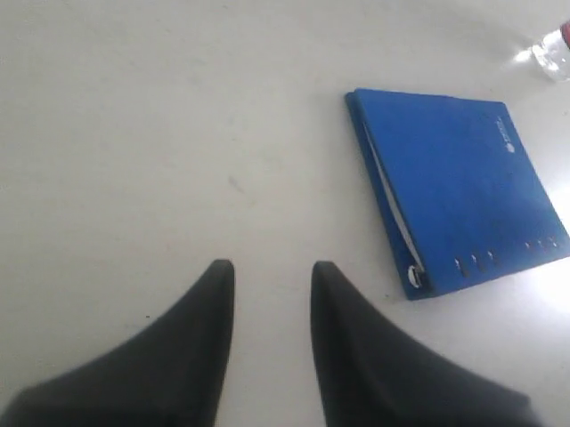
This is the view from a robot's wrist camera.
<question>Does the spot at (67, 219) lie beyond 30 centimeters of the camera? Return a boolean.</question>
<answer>False</answer>
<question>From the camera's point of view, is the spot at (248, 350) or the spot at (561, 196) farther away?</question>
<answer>The spot at (561, 196)</answer>
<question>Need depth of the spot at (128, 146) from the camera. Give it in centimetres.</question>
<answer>Approx. 21.7 centimeters</answer>
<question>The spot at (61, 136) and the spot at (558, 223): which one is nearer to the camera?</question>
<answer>The spot at (61, 136)</answer>
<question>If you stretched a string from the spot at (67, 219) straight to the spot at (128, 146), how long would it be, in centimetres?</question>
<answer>Approx. 4.7 centimeters</answer>
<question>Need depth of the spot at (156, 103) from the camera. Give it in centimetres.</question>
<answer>Approx. 23.4 centimeters</answer>
